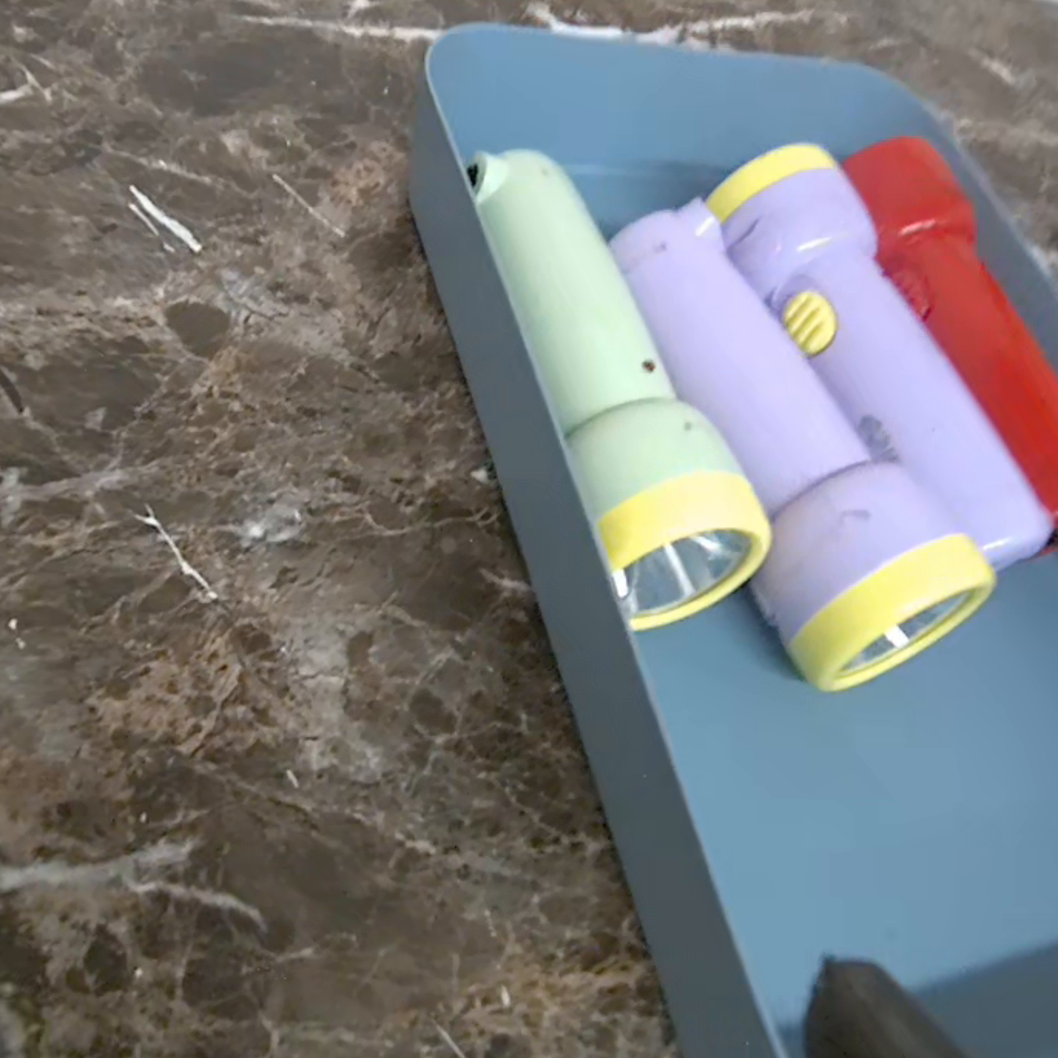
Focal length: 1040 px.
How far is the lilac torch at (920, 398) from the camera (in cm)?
26.0
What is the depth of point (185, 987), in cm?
18.2
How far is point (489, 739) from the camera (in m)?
0.224
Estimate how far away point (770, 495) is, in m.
0.241
